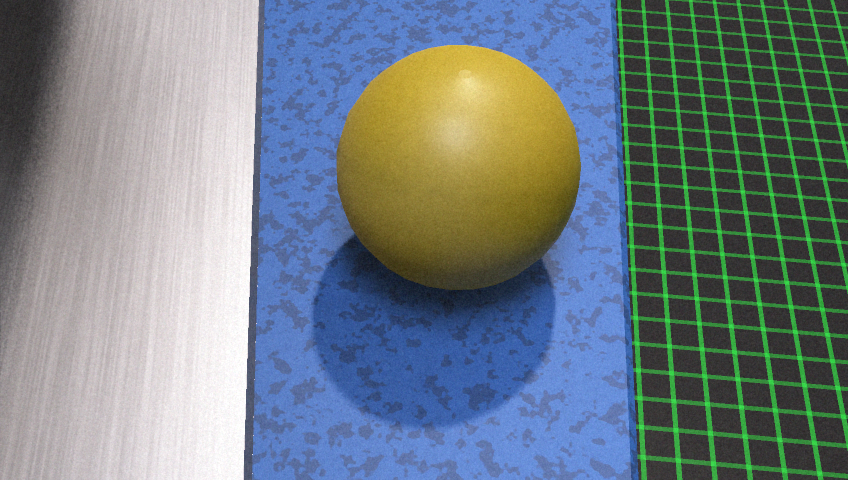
Question: Who is nearer to the camera, the ball near x=458, y=167 or the point at x=499, y=41?
[A] the ball near x=458, y=167 [B] the point at x=499, y=41
Answer: [A] the ball near x=458, y=167

Question: I want to know how far the ball near x=458, y=167 is from the point at x=399, y=282.
[A] 3.0 inches [B] 2.0 inches
Answer: [B] 2.0 inches

Question: need distance the point at x=206, y=289 to the point at x=499, y=41
[A] 7.5 inches [B] 5.3 inches
Answer: [B] 5.3 inches

Question: For my depth test, please say which of the point at x=740, y=254 and the point at x=174, y=327 is the farther object.
[A] the point at x=174, y=327 [B] the point at x=740, y=254
Answer: [B] the point at x=740, y=254

Question: Which one is closer to the lens, the point at x=1, y=137 or the point at x=139, y=440, in this image?
[A] the point at x=139, y=440 [B] the point at x=1, y=137
Answer: [A] the point at x=139, y=440

